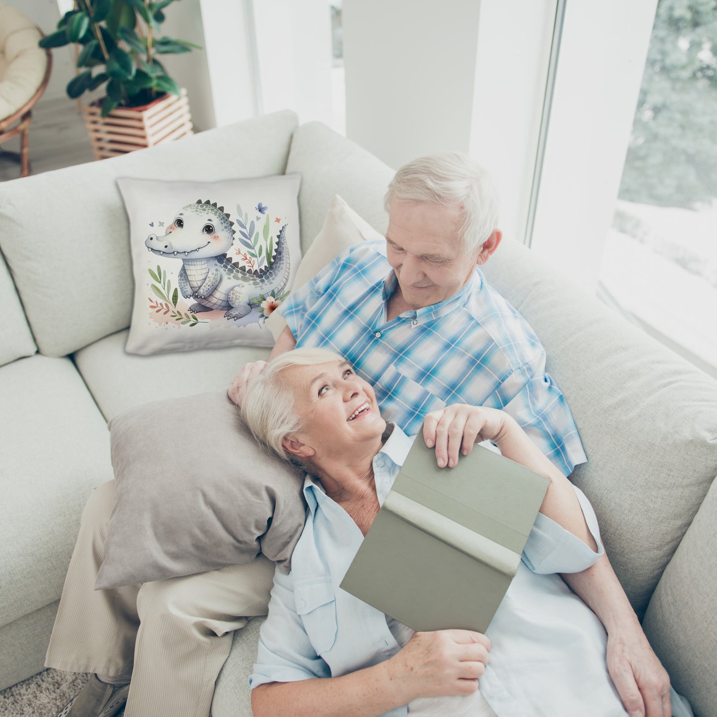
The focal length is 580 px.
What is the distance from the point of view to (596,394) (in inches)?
43.1

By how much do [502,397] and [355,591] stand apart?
1.65 feet

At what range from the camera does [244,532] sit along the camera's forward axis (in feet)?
3.46

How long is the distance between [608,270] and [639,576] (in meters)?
1.38

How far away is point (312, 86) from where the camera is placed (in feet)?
11.0

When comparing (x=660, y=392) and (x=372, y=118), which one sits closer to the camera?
(x=660, y=392)

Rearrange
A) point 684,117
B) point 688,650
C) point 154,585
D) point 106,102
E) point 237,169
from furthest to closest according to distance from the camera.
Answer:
1. point 106,102
2. point 237,169
3. point 684,117
4. point 154,585
5. point 688,650

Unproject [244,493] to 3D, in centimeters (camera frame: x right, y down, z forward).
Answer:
(-21, 25, 105)

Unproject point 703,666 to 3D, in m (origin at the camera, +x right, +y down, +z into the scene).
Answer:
(0.52, 0.47, 0.87)

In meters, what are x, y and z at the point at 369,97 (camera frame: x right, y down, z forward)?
(0.04, -1.01, 2.22)

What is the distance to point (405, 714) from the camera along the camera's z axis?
898mm

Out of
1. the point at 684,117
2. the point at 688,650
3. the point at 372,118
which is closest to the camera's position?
the point at 688,650

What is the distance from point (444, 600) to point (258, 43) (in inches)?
125

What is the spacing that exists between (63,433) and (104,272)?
0.52 metres

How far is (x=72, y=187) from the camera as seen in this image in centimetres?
169

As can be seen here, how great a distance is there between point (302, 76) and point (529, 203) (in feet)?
6.52

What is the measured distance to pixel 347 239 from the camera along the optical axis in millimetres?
1537

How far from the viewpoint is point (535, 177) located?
1.88 meters

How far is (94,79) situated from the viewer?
113 inches

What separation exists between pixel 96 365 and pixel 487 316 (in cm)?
122

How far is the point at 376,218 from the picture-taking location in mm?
1632

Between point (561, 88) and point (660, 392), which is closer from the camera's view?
point (660, 392)

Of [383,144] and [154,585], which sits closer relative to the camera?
[154,585]
